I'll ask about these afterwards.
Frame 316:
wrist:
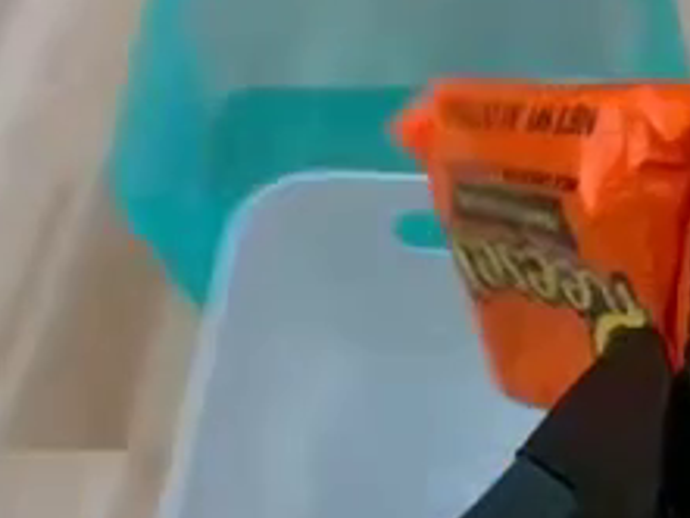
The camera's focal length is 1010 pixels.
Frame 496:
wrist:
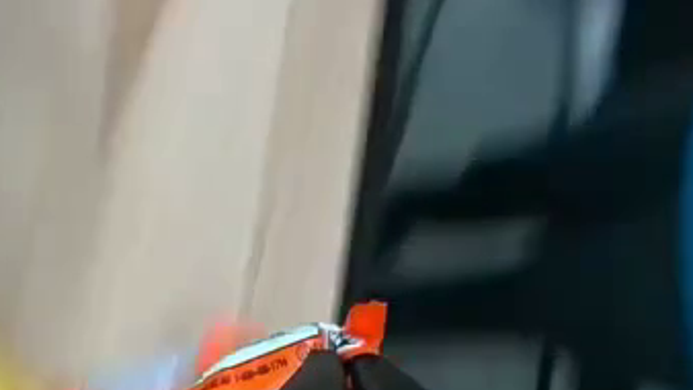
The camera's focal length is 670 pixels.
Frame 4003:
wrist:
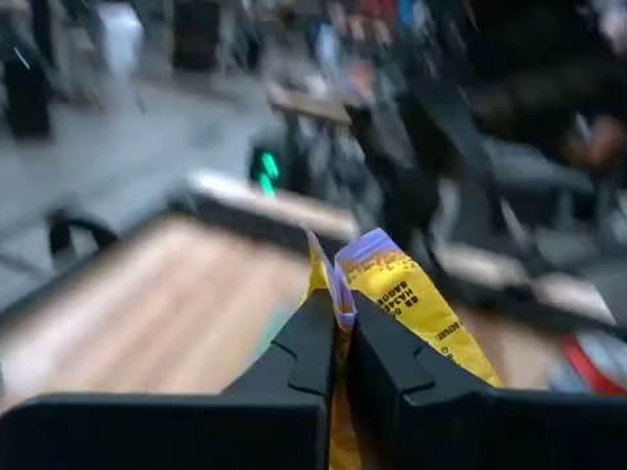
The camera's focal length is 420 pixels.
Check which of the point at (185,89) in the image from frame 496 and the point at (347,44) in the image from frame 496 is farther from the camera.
point at (347,44) in the image from frame 496

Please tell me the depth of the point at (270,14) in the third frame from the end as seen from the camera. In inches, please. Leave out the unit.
15.9

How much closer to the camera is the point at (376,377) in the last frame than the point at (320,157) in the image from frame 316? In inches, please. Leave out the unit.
13.1

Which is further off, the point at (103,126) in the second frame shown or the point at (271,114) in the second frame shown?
point at (271,114) in the second frame shown

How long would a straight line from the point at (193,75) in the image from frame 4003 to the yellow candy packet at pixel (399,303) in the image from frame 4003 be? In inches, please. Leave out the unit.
228.0

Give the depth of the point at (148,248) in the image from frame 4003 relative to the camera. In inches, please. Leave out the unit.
24.0

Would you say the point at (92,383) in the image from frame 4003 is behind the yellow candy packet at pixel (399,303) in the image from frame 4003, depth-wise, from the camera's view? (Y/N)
Y.

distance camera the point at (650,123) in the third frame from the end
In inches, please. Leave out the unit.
4.1

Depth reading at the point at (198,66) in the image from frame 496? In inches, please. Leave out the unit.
10.9

